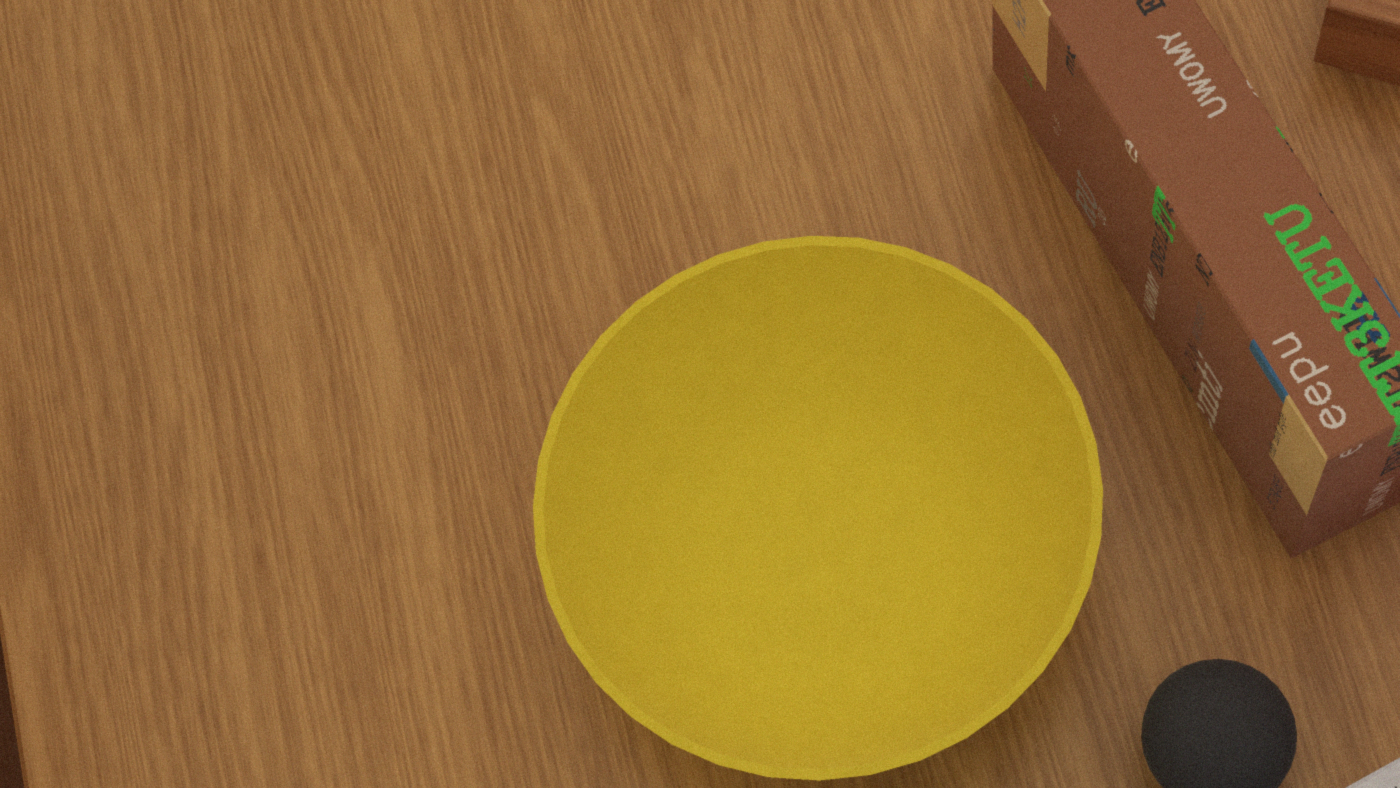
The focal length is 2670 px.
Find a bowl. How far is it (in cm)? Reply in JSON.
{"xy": [818, 507], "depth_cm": 80.1}
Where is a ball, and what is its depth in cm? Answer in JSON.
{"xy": [1218, 728], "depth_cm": 72.7}
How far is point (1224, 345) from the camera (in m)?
0.741
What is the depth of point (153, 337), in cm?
84.7
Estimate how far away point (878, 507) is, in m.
0.799
